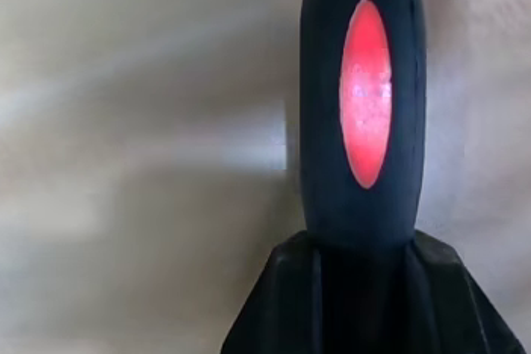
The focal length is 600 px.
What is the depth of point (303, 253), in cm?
10.6
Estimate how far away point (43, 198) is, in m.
0.120
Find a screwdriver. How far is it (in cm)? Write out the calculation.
Location: (359, 142)
Edges: (303, 198), (418, 198)
Size in pixels = 418 - 303 = 115 px
Actual size ≈ 2.0 cm
Distance from the camera = focal length · actual size / size in pixels = 600 · 2.0 / 115 = 10.4 cm
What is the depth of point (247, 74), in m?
0.123
